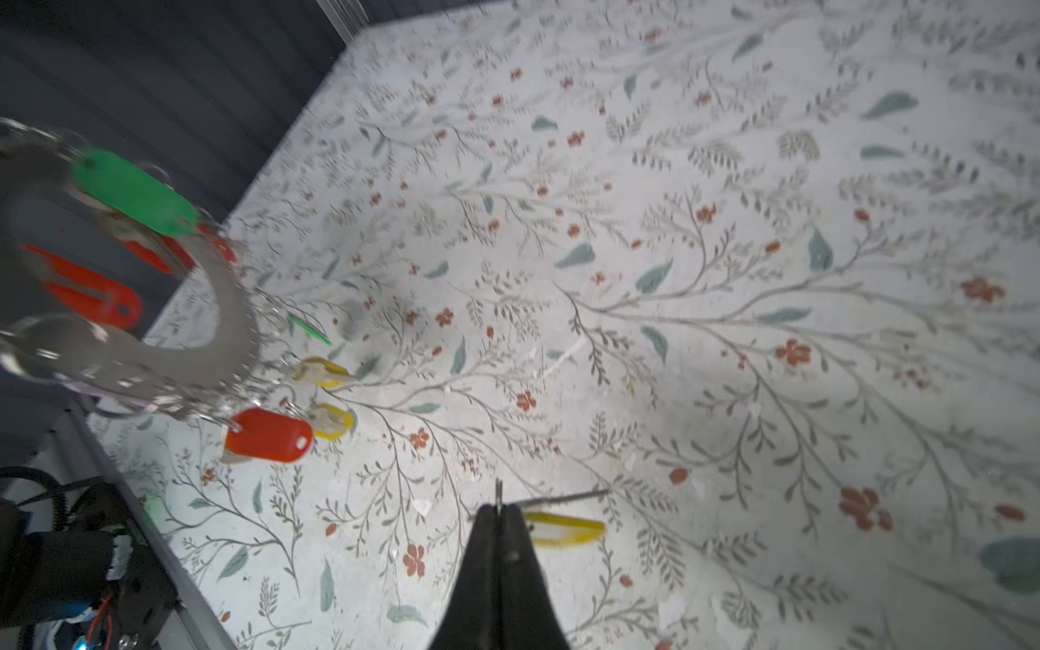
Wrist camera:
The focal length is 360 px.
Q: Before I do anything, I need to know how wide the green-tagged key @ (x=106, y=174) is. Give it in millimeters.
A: 21 mm.
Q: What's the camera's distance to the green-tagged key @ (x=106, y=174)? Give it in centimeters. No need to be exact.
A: 17 cm.
